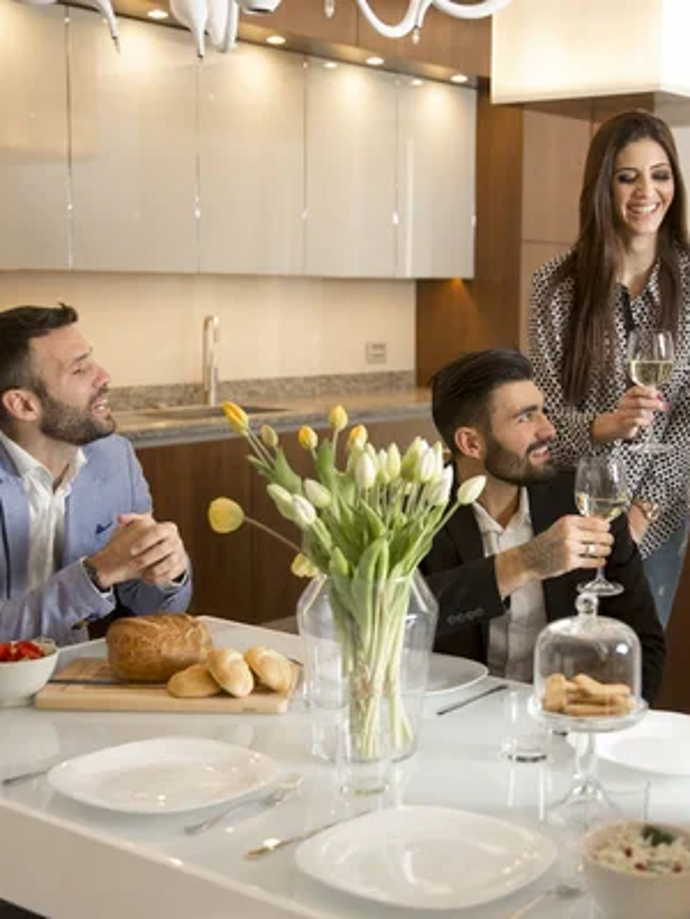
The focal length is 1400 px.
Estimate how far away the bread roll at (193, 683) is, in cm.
196.0
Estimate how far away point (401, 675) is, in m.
1.691
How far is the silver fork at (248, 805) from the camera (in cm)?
157.9
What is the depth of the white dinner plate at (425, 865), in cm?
140.5
